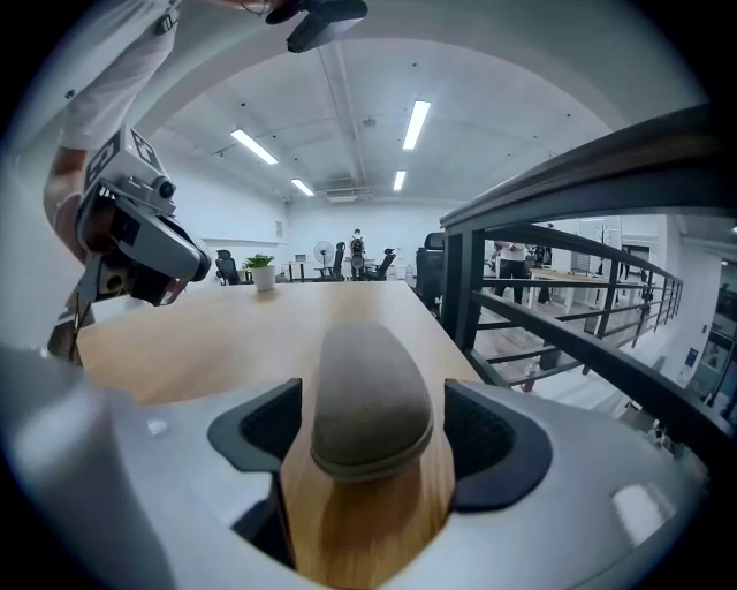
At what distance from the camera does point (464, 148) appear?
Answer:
~3.13 m
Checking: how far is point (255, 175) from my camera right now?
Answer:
~3.51 m
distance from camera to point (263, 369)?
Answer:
~0.19 m
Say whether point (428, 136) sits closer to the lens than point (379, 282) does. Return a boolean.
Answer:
False
